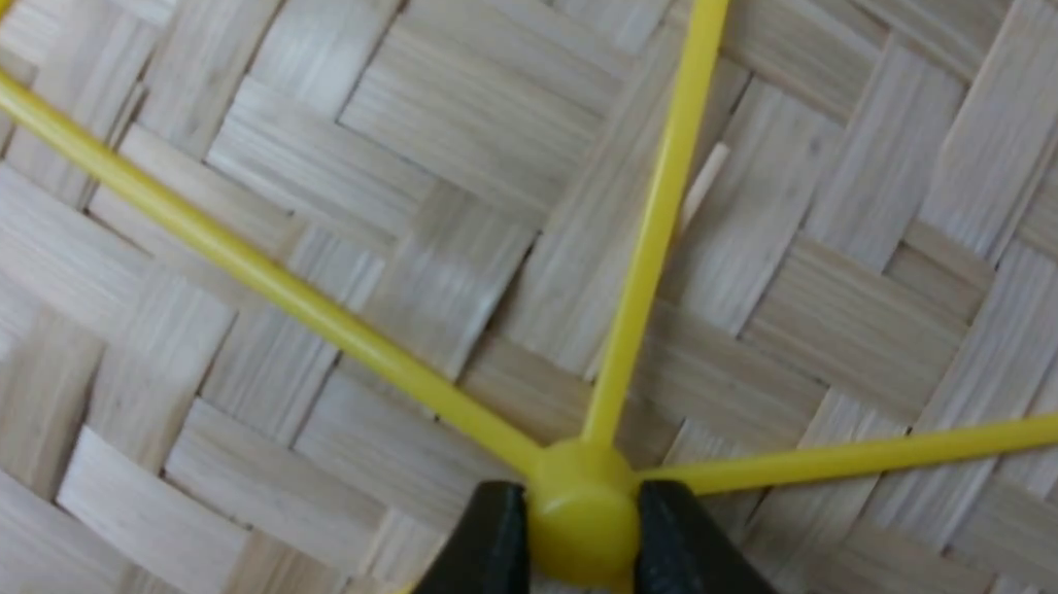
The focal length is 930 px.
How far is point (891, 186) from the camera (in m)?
0.119
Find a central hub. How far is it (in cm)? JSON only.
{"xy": [581, 484], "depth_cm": 10.8}
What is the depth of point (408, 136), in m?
0.118
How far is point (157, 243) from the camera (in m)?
0.121
